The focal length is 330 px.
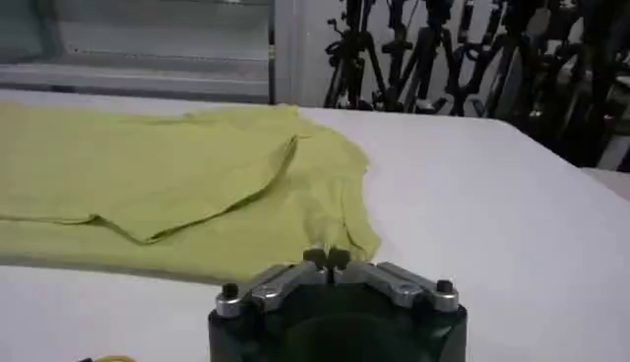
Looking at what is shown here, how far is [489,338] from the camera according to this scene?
0.186 meters

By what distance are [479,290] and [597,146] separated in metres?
1.278

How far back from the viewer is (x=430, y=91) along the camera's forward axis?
1.240m

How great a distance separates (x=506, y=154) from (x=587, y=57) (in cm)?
97.9

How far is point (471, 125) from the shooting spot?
0.544 metres

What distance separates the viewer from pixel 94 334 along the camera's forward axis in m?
0.176

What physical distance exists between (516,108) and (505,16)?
0.309m

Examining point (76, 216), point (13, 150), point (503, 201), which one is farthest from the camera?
point (13, 150)

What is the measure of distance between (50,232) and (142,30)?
1302 mm

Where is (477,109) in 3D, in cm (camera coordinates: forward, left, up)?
(126.2, -61.9, 30.2)

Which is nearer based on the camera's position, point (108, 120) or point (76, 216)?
point (76, 216)

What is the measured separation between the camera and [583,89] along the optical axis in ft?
3.567

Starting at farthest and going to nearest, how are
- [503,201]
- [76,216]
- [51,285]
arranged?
[503,201] > [76,216] > [51,285]

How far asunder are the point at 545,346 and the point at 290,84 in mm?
1386

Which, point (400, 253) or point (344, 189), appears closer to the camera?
point (400, 253)

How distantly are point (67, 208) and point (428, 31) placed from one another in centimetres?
111.7

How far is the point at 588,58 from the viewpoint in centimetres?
106.9

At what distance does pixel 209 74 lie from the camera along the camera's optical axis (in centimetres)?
108.8

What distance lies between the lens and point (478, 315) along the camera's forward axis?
0.200 m

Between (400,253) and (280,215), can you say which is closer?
(400,253)

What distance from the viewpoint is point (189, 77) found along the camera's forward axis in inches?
40.76

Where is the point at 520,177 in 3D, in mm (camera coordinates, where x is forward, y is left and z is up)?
(378, -235, 11)

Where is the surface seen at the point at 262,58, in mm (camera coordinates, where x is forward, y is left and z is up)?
(1306, 228, 517)
